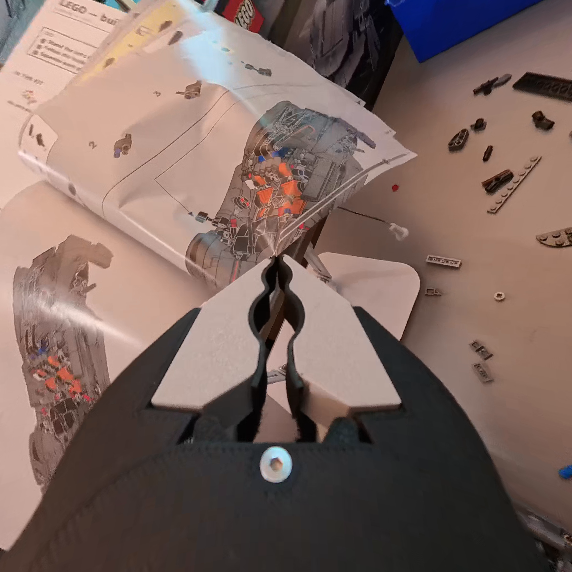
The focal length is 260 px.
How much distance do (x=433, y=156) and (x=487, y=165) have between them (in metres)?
0.066

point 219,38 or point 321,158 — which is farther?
point 219,38

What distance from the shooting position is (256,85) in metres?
0.189

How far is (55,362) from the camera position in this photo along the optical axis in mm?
171

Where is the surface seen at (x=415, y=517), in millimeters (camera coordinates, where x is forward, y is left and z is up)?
(44, -21, -38)

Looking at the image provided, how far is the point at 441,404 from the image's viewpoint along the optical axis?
0.065m

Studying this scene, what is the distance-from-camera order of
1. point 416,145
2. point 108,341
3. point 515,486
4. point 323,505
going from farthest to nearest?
point 416,145 > point 515,486 > point 108,341 > point 323,505

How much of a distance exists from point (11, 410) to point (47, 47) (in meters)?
0.300

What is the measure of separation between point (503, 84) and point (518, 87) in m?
0.024

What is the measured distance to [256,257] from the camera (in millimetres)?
154

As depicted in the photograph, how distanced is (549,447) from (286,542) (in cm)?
25.8

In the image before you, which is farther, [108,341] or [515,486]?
[515,486]

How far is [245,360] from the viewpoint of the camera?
7.4 cm

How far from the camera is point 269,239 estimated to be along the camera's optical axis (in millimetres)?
153

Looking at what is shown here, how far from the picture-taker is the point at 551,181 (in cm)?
25.0

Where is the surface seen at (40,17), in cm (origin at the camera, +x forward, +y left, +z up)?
(22.1, 21.8, 23.8)

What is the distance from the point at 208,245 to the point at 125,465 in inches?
4.76

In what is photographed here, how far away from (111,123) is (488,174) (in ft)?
1.174

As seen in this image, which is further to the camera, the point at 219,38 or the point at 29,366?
the point at 219,38

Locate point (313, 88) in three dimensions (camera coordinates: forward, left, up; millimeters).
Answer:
(210, -22, 161)

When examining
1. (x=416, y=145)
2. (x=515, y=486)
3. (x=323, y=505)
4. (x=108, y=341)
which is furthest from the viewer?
(x=416, y=145)

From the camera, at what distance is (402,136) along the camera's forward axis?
1.251 ft

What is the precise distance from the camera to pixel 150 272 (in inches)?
6.64
